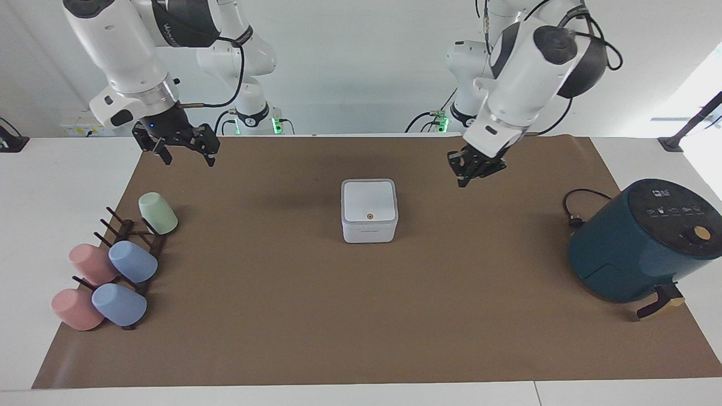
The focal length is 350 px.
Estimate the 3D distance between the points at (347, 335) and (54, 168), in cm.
110.1
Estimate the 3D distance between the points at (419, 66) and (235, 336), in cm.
148.0
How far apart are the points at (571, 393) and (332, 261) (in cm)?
64.0
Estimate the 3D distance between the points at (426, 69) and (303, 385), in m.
1.530
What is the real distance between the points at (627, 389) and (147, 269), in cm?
118.4
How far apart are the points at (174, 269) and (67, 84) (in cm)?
142.7
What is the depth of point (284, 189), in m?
1.102
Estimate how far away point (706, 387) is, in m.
0.800
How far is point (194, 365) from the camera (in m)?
0.799
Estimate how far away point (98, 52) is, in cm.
47.6
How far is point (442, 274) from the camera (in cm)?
94.3
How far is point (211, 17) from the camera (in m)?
0.547
